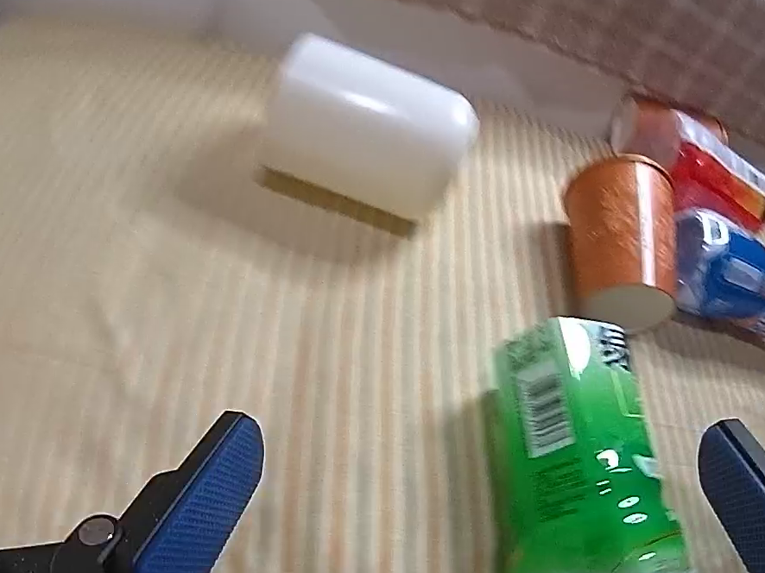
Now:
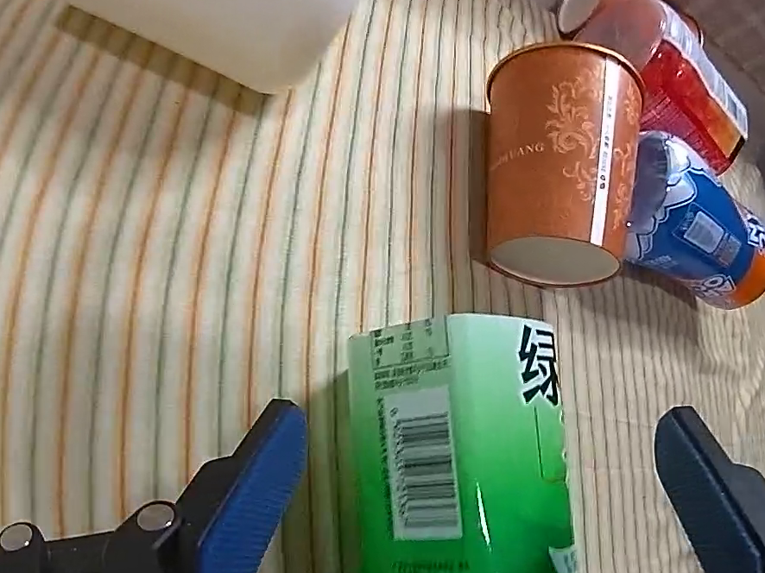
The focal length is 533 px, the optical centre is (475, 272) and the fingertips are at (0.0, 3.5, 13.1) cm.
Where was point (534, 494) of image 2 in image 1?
[620, 422]
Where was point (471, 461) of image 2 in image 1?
[576, 401]
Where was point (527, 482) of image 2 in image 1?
[614, 414]
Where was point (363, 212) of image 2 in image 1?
[490, 291]
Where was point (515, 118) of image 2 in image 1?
[581, 215]
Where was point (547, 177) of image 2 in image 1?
[608, 248]
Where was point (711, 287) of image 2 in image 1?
out of view
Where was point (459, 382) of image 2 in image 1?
[561, 356]
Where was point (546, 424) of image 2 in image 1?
[623, 381]
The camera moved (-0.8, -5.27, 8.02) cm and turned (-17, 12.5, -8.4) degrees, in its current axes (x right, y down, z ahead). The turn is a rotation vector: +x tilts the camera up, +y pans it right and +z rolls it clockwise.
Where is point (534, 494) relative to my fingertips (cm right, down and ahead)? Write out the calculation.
Match in image 1: (620, 422)
Lens distortion: significant, but it mostly cancels in the depth
With the camera's turn undone = (620, 422) rotated by (17, -12.5, 8.4) degrees = (486, 268)
Parallax in y = 268 - 494 = -226 px
Pixels from centre = 268 - 272 = -4 px
Depth = (focal length * move down - pixels from centre * move ahead) / parallax = (533 * (-5.27) - (-4) * 8.02) / (-226) = (-2808.91 - (-32.08)) / (-226) = -2776.83 / (-226) = 12.3 cm
Right of the camera: about 1.5 cm
Down from the camera: about 5.5 cm
Offset = (right, down, depth) - fingertips = (1.5, 5.5, 12.3) - (0.0, 3.5, 13.1) = (1.5, 2.0, -0.8) cm
Between the fingers? maybe
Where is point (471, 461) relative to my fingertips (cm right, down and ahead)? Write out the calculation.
Match in image 1: (576, 401)
Lens distortion: small
With the camera's turn undone = (576, 401) rotated by (17, -12.5, 8.4) degrees = (449, 244)
Parallax in y = 244 - 461 = -217 px
Pixels from centre = 244 - 272 = -28 px
Depth = (focal length * move down - pixels from centre * move ahead) / parallax = (533 * (-5.27) - (-28) * 8.02) / (-217) = (-2808.91 - (-224.56)) / (-217) = -2584.35 / (-217) = 11.9 cm
Right of the camera: about -0.1 cm
Down from the camera: about 4.4 cm
Offset = (right, down, depth) - fingertips = (-0.1, 4.4, 11.9) - (0.0, 3.5, 13.1) = (-0.1, 0.9, -1.2) cm
Between the fingers? yes
